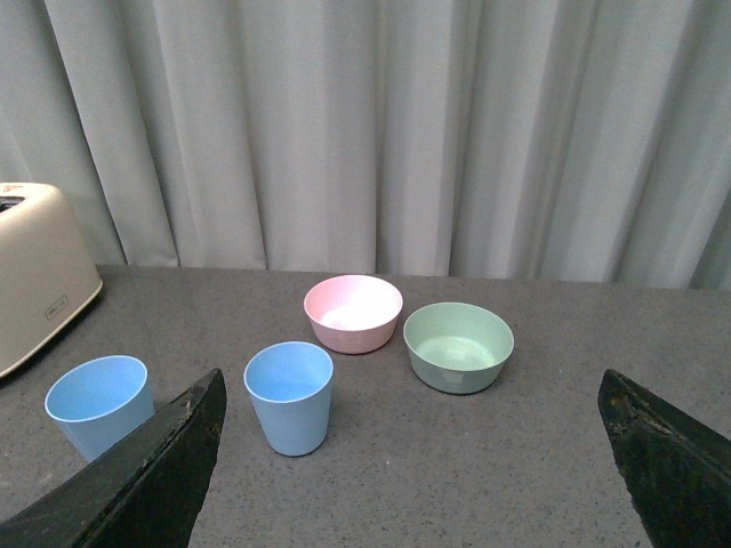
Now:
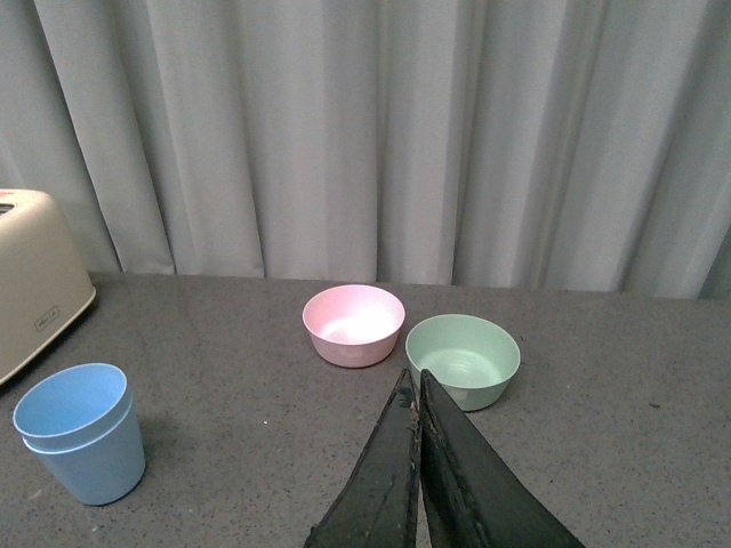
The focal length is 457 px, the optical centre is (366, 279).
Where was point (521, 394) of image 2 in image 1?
[515, 378]
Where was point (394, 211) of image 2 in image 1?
[392, 204]
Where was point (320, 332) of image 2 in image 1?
[321, 320]
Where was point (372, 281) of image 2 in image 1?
[372, 272]
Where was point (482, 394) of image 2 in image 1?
[476, 377]
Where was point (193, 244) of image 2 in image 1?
[197, 237]
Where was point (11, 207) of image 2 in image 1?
[22, 199]
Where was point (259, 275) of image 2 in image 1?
[261, 267]
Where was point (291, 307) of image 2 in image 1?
[293, 297]
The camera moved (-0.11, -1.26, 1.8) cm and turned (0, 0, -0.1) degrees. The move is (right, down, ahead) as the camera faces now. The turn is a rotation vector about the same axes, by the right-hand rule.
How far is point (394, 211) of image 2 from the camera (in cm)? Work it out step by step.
Match in image 1: (392, 204)
Lens distortion: small
Corrected for the turn = (392, 204) rotated by (0, 0, 0.1) degrees = (392, 204)
Shift in y = 204 - 211 = -7 px, too small to triangulate
Depth by eye ≈ 65.7 cm
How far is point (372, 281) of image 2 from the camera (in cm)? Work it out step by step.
Match in image 1: (372, 272)
Lens distortion: small
Corrected for the turn = (372, 272) rotated by (0, 0, 0.1) degrees = (372, 272)
Shift in y = 272 - 281 = -9 px, too small to triangulate
Depth by eye ≈ 70.7 cm
